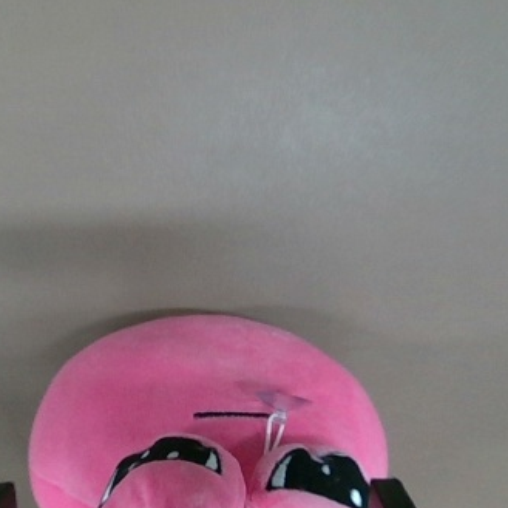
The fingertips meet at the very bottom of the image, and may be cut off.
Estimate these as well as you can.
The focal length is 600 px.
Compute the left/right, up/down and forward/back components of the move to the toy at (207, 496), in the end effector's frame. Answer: 0.2 centimetres right, 2.6 centimetres down, 4.8 centimetres forward.
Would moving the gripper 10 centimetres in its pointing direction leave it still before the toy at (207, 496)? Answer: No.
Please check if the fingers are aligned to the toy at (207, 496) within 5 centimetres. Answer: Yes.
